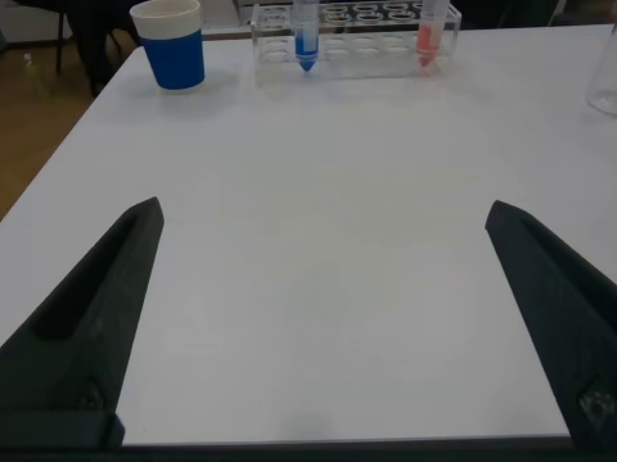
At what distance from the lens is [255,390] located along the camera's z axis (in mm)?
225

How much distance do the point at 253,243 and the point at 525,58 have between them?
470 millimetres

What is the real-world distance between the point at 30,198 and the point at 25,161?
166.6 centimetres

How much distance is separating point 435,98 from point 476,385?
1.134ft

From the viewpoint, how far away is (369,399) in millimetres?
222

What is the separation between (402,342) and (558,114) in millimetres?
340

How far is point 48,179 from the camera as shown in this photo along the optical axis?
14.73 inches

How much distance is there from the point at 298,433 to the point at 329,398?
0.080 ft

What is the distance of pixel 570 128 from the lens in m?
0.421

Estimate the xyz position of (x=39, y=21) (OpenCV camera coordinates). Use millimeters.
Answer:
(-1804, -1408, 2685)

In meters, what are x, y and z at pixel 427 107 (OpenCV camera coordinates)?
(0.130, -0.136, 0.460)

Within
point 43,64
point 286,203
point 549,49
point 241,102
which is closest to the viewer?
point 286,203

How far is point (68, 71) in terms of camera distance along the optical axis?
2.409 meters

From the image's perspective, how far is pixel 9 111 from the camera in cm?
204.3

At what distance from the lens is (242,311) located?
265 millimetres

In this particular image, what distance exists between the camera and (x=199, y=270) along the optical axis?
0.953ft

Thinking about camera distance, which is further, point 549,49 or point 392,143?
point 549,49

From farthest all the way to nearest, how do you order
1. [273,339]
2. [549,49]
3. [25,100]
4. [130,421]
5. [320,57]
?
[25,100], [549,49], [320,57], [273,339], [130,421]

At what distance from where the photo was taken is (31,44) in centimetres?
275.0

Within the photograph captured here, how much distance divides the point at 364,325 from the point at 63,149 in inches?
13.87

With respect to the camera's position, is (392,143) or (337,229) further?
(392,143)

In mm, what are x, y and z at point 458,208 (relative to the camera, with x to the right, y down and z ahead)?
(119, -18, 335)

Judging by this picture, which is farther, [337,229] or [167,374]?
[337,229]
